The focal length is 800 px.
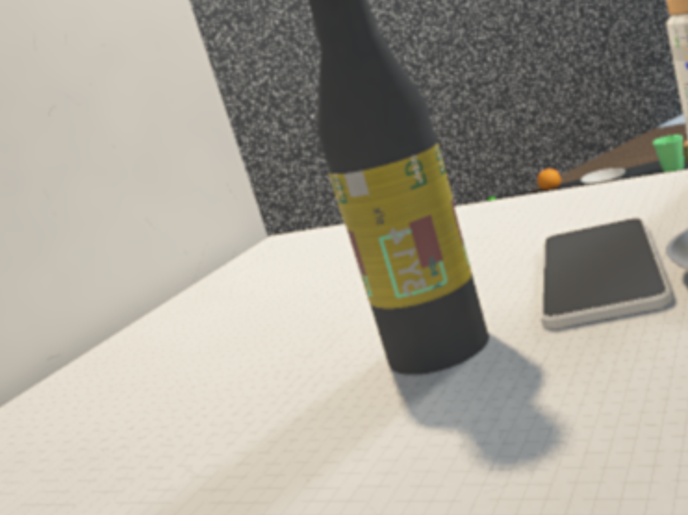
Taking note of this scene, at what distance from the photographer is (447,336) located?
0.426 metres

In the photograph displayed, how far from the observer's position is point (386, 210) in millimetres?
407

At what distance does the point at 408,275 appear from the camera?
41.6cm

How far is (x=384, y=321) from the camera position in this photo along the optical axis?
43.5 centimetres

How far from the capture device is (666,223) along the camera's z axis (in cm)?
53.9

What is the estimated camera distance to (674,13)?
55.4 centimetres

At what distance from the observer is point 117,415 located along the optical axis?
517mm
